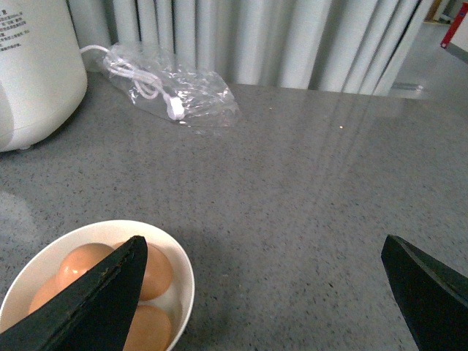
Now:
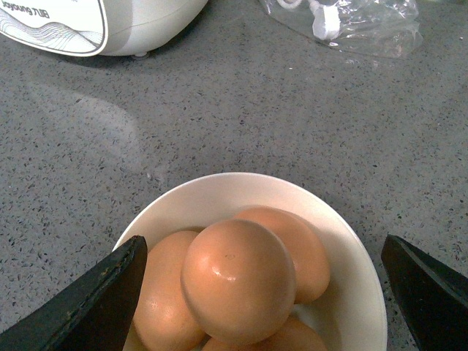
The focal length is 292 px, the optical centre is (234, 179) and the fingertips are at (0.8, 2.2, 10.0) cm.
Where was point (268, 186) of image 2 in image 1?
[126, 227]
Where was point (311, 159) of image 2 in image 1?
[168, 206]
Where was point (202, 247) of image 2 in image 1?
[65, 263]
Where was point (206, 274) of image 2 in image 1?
[67, 276]
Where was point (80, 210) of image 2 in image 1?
out of view
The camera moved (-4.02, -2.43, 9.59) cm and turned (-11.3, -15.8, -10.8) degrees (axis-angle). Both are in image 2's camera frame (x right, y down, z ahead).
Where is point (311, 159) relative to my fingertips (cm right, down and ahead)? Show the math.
In image 1: (168, 206)
Lens distortion: small
With the camera's turn undone = (168, 206) rotated by (11.3, 15.8, 10.8) degrees = (251, 143)
Parallax in x = 251 - 311 = -60 px
Pixels from centre = 251 - 234 = 17 px
Depth = (focal length * move right - pixels from centre * move ahead) / parallax = (292 * (-4.02) - 17 * 9.59) / (-60) = (-1173.84 - 163.03) / (-60) = -1336.87 / (-60) = 22.3 cm
Right of the camera = (x - centre x) * depth / focal length = (311 - 234) * 22.3 / 292 = 5.9 cm
Down from the camera = (y - centre y) * depth / focal length = (159 - 179) * 22.3 / 292 = -1.5 cm
Offset = (right, down, depth) - fingertips = (5.9, -1.5, 22.3) - (0.8, 2.2, 10.0) = (5.1, -3.7, 12.3) cm
Is that point where the fingertips would close? no
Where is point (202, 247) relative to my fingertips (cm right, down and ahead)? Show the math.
In image 1: (65, 263)
Lens distortion: small
With the camera's turn undone = (65, 263) rotated by (11.3, 15.8, 10.8) degrees = (157, 176)
Parallax in y = 176 - 247 = -71 px
Pixels from centre = 176 - 179 = -3 px
Depth = (focal length * move down - pixels from centre * move ahead) / parallax = (292 * (-2.43) - (-3) * 9.59) / (-71) = (-709.56 - (-28.77)) / (-71) = -680.79 / (-71) = 9.6 cm
Right of the camera = (x - centre x) * depth / focal length = (202 - 234) * 9.6 / 292 = -1.1 cm
Down from the camera = (y - centre y) * depth / focal length = (247 - 179) * 9.6 / 292 = 2.2 cm
Offset = (right, down, depth) - fingertips = (-1.1, 2.2, 9.6) - (0.8, 2.2, 10.0) = (-1.9, 0.0, -0.4) cm
Is that point where the fingertips would close? yes
